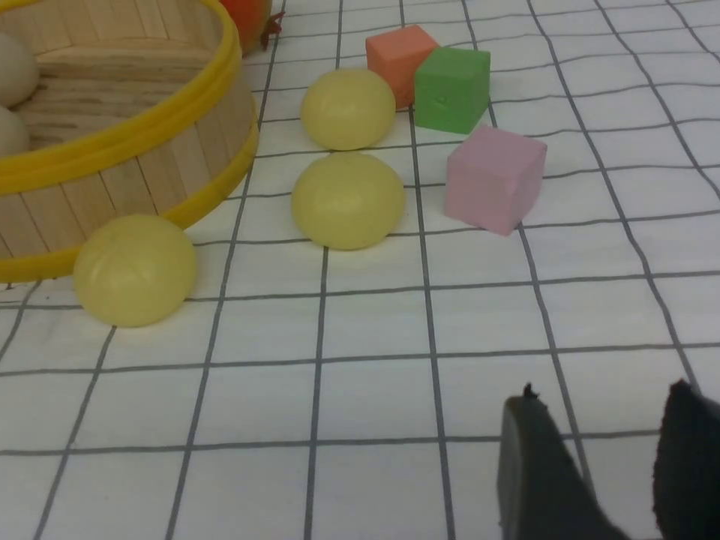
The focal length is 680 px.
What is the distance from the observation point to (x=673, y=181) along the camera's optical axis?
0.350m

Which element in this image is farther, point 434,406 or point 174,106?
point 174,106

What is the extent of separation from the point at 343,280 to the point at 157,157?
10.9 centimetres

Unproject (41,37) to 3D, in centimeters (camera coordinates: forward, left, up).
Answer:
(46.2, 21.8, 15.9)

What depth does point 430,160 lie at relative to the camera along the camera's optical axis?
1.272ft

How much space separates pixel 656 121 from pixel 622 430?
21.0 cm

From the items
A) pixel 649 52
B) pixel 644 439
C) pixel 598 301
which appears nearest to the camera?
pixel 644 439

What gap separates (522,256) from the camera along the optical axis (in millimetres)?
322

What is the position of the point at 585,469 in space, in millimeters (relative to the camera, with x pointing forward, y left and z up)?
(240, -78, -69)

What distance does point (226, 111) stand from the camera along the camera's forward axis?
36.4 cm

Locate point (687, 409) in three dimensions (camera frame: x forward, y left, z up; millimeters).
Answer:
(105, -50, -21)

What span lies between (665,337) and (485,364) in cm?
7.2

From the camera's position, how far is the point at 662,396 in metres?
0.258

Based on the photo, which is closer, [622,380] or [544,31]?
[622,380]

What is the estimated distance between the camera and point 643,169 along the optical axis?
35.9 centimetres

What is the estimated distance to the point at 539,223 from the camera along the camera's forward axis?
0.338 metres

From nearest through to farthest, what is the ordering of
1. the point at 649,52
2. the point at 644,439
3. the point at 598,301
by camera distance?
the point at 644,439
the point at 598,301
the point at 649,52

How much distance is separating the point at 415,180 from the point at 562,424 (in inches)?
6.60

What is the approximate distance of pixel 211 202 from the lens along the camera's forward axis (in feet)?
1.211

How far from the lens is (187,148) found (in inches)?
13.49

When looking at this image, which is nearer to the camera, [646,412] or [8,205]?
[646,412]

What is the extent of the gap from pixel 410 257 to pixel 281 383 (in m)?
0.092

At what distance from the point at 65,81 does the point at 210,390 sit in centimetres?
26.6
